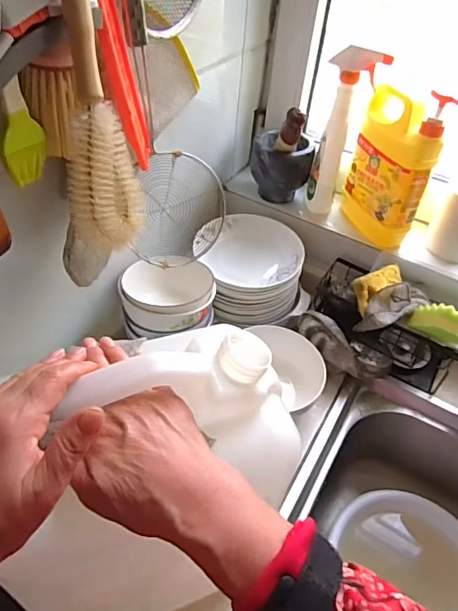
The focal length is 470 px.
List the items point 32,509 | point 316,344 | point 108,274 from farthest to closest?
point 316,344 → point 108,274 → point 32,509

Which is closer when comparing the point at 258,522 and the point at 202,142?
the point at 258,522

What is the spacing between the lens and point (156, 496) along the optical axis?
10.84 inches

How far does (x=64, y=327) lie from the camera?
0.623 m

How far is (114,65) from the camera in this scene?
1.325ft

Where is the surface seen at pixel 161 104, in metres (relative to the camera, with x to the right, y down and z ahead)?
(-0.079, -0.238, 0.548)

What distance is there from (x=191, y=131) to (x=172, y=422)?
1.695 feet

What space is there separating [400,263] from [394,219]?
3.07 inches

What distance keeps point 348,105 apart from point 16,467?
2.187ft

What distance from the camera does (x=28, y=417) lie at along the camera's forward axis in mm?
278

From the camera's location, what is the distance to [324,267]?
80.3cm

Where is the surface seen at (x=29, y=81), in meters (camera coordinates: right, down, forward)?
(-0.171, -0.192, 0.393)

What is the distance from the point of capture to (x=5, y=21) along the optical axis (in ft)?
1.019

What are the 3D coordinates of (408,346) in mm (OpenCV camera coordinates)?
(295, 66, 782)

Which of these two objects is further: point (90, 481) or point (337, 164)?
point (337, 164)

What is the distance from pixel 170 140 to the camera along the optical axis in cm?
66.8

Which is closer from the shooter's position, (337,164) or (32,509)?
(32,509)

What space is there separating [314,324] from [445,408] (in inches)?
9.17

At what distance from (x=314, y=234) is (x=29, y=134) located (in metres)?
0.511

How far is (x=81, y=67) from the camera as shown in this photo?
0.349 metres

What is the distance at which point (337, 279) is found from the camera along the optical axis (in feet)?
2.654

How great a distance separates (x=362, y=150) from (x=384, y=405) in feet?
1.347

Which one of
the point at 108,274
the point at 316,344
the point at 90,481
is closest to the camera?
the point at 90,481
